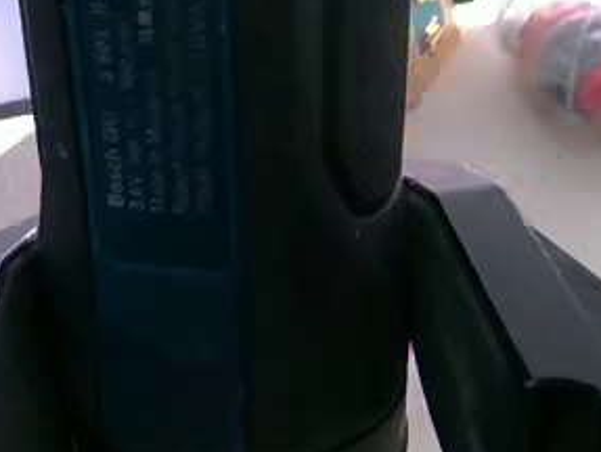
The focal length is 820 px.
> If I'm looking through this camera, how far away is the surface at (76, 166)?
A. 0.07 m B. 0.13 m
A
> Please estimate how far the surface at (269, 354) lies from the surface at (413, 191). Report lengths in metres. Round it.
0.02 m
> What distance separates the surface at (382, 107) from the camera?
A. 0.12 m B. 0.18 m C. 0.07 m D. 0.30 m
C
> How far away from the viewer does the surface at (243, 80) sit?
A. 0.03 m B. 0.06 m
B
